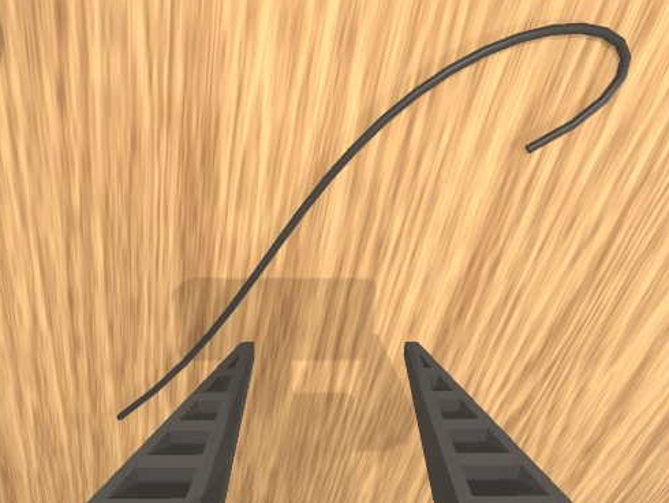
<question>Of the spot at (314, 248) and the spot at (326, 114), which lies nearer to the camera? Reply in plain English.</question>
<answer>the spot at (326, 114)</answer>
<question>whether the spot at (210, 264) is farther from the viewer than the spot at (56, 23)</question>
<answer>Yep</answer>
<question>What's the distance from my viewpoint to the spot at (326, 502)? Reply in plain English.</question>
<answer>I'd estimate 11.0 in.</answer>
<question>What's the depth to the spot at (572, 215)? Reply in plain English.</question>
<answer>7.6 in from the camera.</answer>
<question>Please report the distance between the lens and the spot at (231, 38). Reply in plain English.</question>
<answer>Somewhere near 6.2 in.</answer>
